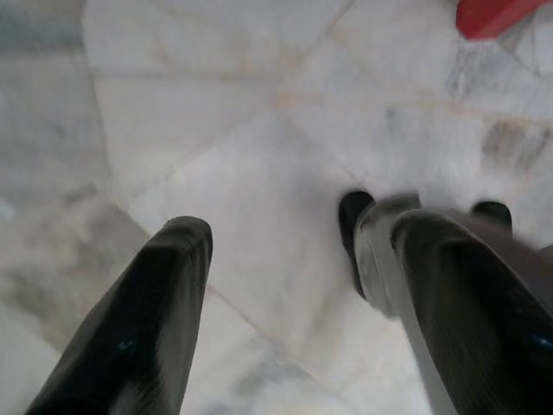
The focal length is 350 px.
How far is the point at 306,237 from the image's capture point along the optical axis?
0.61 meters

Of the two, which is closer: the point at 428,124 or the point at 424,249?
the point at 424,249

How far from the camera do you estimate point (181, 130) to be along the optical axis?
606 millimetres

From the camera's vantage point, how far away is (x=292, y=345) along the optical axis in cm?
62.5

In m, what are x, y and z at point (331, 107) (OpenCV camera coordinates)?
(0.089, -0.166, 0.587)

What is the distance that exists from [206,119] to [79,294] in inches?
15.99

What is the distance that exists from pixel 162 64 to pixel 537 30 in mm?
619

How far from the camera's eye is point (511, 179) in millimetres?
580

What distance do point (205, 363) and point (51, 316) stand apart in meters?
0.31

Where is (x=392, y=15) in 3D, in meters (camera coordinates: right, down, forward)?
(0.187, -0.311, 0.568)

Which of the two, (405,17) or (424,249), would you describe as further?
(405,17)

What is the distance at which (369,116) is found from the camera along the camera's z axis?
586mm

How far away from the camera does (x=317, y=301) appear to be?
2.010 feet

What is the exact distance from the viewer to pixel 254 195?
608 millimetres

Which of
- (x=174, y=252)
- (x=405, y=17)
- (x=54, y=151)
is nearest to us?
(x=174, y=252)

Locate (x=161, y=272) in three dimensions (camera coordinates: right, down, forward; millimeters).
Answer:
(-22, 12, 66)

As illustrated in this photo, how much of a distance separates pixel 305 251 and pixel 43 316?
52.0 cm

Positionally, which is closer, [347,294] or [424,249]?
[424,249]

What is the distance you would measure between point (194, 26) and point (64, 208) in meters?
0.40

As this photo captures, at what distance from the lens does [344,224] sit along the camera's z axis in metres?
0.59

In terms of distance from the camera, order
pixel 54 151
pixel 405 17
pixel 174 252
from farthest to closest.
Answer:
1. pixel 54 151
2. pixel 405 17
3. pixel 174 252

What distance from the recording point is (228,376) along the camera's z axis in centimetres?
64.5

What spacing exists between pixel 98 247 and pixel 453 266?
68.0cm
